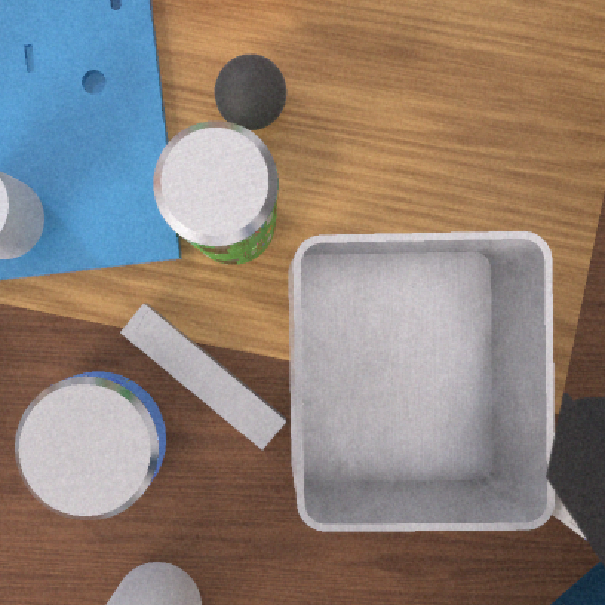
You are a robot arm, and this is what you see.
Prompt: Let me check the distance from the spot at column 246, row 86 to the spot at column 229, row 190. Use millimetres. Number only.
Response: 118

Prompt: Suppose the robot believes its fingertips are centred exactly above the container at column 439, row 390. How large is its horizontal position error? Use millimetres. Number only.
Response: 80

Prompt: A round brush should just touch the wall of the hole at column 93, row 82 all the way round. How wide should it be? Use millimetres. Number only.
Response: 15

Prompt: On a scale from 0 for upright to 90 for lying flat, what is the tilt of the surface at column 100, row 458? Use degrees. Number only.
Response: 90

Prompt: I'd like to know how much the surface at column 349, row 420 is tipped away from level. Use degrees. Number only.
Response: 0

